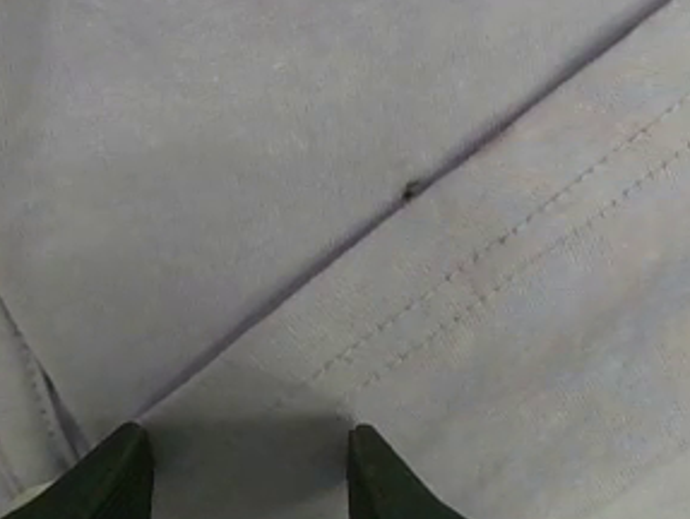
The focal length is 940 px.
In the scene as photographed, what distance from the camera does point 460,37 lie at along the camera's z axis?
5.42 inches

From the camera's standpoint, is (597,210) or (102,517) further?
(597,210)

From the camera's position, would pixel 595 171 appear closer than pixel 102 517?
No

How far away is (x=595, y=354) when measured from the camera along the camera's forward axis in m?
0.153

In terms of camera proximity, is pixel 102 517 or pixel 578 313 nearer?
pixel 102 517

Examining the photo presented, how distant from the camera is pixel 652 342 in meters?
0.154

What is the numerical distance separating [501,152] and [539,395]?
1.60 inches

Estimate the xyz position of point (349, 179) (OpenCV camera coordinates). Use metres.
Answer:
(0.001, -0.012, 0.141)

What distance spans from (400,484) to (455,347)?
1.48 inches

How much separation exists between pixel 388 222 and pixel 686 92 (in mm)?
47

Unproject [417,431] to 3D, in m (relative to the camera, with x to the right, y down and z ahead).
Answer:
(0.012, 0.028, 0.152)

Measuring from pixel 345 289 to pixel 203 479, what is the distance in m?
0.039

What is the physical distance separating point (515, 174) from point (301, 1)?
0.130 feet

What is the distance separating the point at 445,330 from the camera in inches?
5.76

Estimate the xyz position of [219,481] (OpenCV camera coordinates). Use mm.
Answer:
(-20, 36, 149)

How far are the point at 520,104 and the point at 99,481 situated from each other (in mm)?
81

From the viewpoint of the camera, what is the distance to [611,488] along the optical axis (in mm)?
163

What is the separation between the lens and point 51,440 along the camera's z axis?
0.477 ft

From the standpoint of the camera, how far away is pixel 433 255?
143 mm

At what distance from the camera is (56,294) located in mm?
138

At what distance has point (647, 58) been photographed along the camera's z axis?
0.462ft
